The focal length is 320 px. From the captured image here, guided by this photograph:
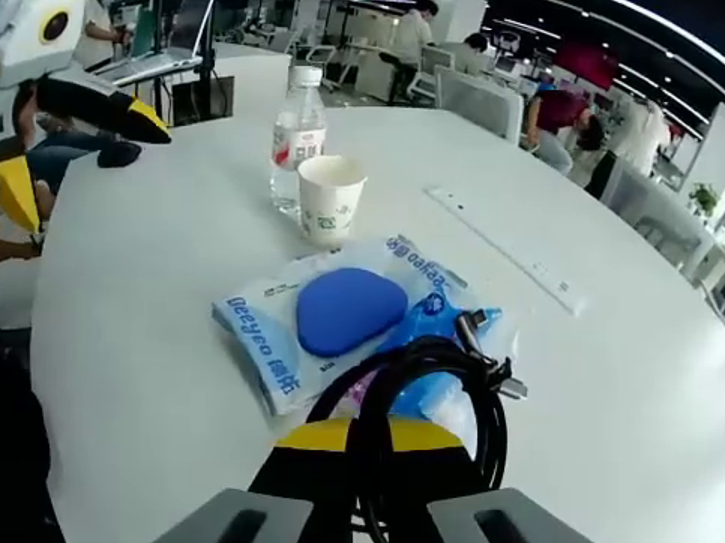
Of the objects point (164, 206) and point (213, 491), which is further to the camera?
point (164, 206)

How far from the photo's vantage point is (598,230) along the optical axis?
593mm

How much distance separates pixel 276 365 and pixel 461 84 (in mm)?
1138

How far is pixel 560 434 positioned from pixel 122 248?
1.698ft

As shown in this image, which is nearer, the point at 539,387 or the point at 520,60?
the point at 539,387

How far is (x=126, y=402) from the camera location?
7.41 inches

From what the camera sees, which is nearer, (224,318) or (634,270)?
(224,318)

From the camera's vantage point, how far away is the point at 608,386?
11.02 inches

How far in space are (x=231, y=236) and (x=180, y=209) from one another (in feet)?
0.336

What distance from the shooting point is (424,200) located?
19.23 inches

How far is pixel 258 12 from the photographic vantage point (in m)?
3.815

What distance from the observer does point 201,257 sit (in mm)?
317

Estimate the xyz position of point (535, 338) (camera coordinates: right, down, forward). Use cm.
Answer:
(19.5, 7.5, 31.8)

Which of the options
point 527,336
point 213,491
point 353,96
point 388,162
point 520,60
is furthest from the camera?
point 353,96

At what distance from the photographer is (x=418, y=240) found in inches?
15.94

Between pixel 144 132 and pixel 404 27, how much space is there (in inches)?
139.48

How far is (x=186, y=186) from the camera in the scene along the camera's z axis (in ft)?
1.354

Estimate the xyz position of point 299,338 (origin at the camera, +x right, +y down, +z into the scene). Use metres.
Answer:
(-0.052, 0.056, 0.258)

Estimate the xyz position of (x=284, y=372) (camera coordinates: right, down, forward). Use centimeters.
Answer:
(-5.8, 7.6, 22.6)

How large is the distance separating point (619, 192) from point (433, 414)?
109.2cm

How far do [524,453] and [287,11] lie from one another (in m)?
5.999

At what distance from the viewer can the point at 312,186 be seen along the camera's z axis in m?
0.307

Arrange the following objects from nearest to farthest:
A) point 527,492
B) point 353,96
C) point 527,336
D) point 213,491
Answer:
point 213,491
point 527,492
point 527,336
point 353,96
